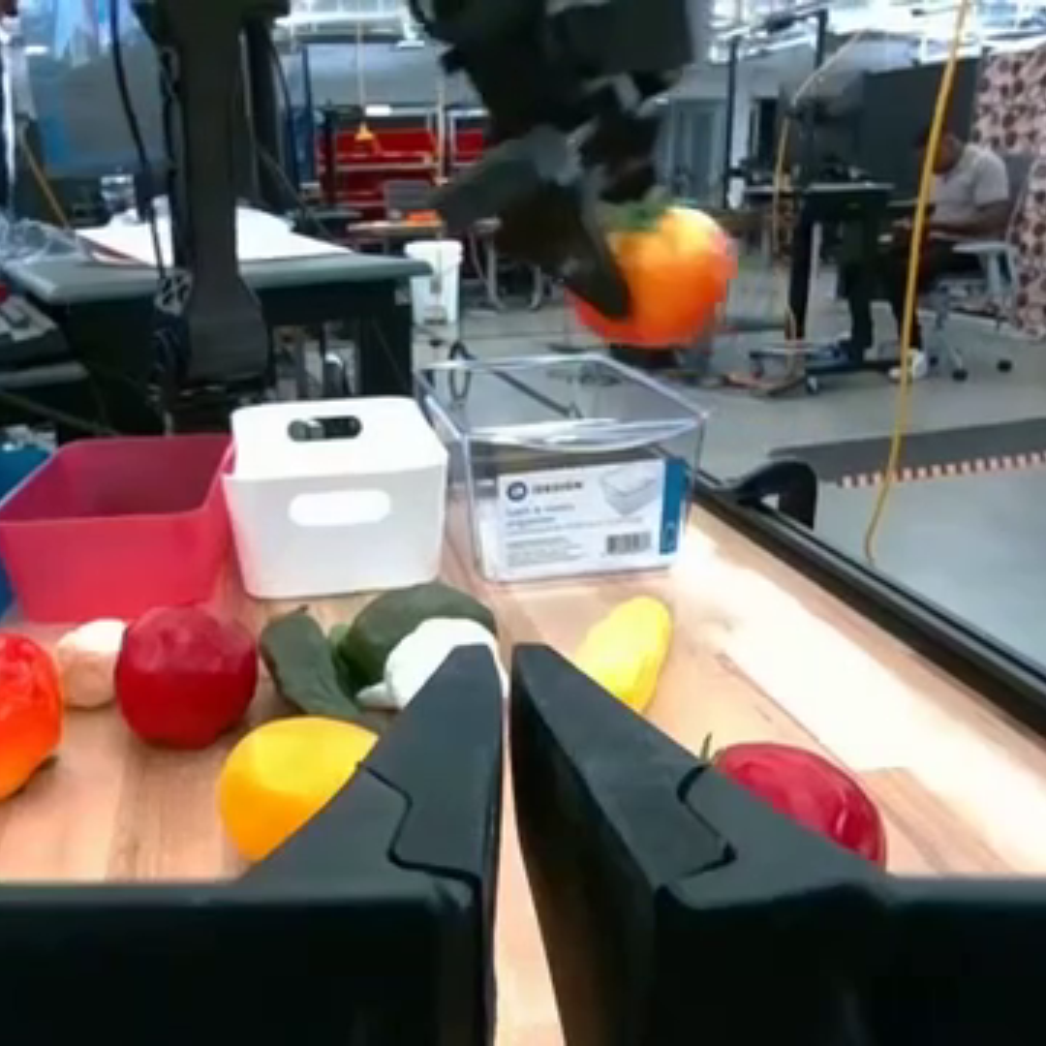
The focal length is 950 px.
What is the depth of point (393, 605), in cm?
46.2
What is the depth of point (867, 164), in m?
4.258
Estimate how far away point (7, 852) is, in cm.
35.7
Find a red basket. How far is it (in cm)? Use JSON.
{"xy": [114, 536], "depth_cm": 54.6}
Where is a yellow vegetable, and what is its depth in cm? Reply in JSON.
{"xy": [617, 658], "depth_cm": 43.0}
